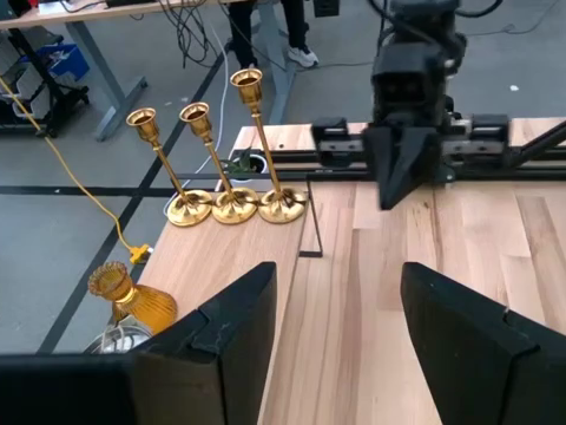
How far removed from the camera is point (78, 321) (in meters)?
1.667

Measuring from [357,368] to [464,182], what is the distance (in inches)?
15.69

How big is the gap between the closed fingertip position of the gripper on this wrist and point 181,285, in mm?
396

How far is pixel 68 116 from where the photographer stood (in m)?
2.896

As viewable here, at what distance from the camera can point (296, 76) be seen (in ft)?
9.022

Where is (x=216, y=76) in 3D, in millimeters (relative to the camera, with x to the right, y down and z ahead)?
(-498, -1032, 2936)

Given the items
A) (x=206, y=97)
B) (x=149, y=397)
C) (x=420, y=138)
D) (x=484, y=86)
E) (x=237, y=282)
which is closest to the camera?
(x=149, y=397)

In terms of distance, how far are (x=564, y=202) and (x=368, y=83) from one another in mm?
2097

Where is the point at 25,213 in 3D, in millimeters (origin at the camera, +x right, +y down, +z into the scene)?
(-1453, 4, 2239)

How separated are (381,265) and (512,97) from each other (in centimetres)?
207.8

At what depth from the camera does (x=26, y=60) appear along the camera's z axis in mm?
2792

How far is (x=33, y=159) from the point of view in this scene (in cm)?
259.5

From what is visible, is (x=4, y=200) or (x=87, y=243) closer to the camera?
(x=87, y=243)

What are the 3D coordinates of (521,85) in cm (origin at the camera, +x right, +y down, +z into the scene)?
(143.8, -76.3, 219.6)

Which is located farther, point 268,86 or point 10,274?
point 268,86

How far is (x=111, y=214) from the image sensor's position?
82.02 inches

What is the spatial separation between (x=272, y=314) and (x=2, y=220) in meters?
2.653

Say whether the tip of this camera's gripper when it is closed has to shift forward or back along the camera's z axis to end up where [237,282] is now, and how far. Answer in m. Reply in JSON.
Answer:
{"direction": "back", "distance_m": 0.018}

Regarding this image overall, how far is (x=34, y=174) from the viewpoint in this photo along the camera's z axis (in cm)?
248.7

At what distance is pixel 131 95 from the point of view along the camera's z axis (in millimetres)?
2879

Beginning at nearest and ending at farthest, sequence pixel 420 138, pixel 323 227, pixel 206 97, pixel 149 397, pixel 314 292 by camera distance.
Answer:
pixel 149 397, pixel 420 138, pixel 314 292, pixel 323 227, pixel 206 97

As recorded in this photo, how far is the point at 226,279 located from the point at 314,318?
0.558ft

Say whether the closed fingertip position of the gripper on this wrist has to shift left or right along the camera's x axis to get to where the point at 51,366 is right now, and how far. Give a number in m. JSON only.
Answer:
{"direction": "left", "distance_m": 0.040}

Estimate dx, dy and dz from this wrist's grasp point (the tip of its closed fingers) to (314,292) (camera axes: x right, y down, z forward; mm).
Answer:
(33, 105, 487)

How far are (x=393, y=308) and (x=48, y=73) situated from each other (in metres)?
3.081

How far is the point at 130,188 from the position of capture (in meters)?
2.211
